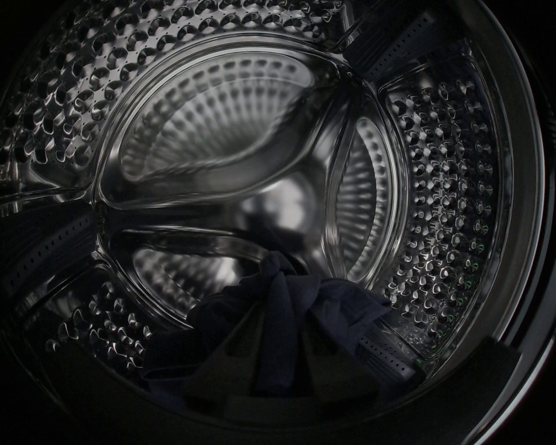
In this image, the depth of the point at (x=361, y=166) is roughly 8.7 inches.
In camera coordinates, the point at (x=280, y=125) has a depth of 5.8 inches.
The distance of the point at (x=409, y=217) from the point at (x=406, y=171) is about 3.4 inches.
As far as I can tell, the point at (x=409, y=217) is 9.0 inches from the camera.
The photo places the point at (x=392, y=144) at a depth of 8.2 inches.
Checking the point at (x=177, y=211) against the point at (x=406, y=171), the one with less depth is the point at (x=177, y=211).
